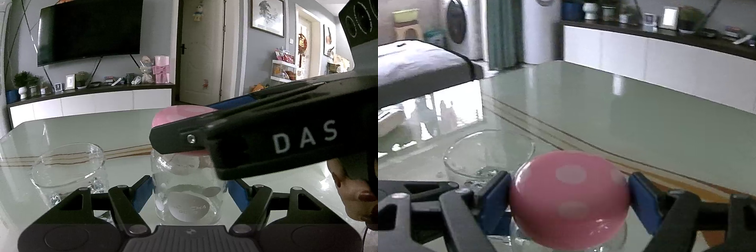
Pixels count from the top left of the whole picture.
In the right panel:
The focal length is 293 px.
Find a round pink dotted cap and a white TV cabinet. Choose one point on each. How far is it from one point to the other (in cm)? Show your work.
Round pink dotted cap: pixel (569, 198), depth ≈ 11.4 cm
White TV cabinet: pixel (685, 63), depth ≈ 165.6 cm
Difference in the image plane ≈ 78.1 cm
Depth difference = 165.6 − 11.4 = 154.2 cm
Total distance = √(difference in the image plane² + depth difference²) = √(78.1² + 154.2²) = 172.9 cm
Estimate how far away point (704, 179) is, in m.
0.375
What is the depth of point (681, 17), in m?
1.879
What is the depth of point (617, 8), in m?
2.307
